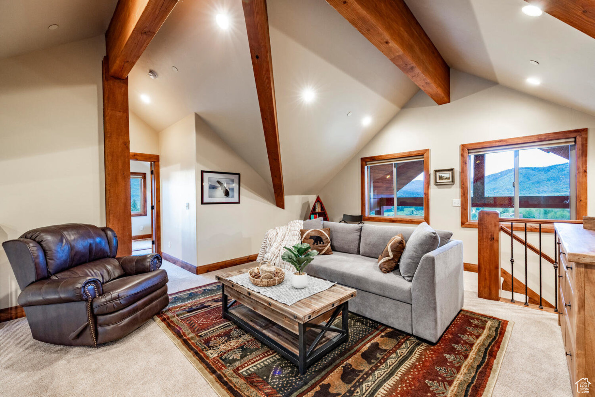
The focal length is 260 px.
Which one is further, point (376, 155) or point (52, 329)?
point (376, 155)

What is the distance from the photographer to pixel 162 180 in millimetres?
5164

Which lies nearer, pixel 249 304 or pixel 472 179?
pixel 249 304

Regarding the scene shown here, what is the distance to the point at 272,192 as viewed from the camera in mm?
5266

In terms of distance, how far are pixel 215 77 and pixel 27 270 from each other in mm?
2762

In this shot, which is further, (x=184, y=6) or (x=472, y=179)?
(x=472, y=179)

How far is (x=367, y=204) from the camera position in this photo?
5.43 meters

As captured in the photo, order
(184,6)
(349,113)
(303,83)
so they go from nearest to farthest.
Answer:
(184,6)
(303,83)
(349,113)

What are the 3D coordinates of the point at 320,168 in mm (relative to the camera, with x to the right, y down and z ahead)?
(473, -598, 5199)

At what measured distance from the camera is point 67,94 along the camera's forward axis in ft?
10.0

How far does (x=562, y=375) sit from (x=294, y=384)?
180 cm

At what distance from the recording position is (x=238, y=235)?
4742 mm

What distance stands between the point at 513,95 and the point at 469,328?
3.37 metres

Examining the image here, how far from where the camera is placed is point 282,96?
3.40m

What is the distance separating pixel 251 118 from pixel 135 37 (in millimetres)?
1595

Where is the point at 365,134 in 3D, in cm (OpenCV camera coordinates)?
(132, -125, 500)

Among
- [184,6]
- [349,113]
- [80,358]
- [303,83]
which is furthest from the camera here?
[349,113]

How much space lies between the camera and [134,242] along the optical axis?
707 cm

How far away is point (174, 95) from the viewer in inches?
157

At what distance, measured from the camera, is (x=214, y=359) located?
197 centimetres

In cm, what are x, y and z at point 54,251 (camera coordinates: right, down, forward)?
(-221, 49, 235)

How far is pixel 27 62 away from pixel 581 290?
5.02 metres

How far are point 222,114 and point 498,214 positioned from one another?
3862 millimetres
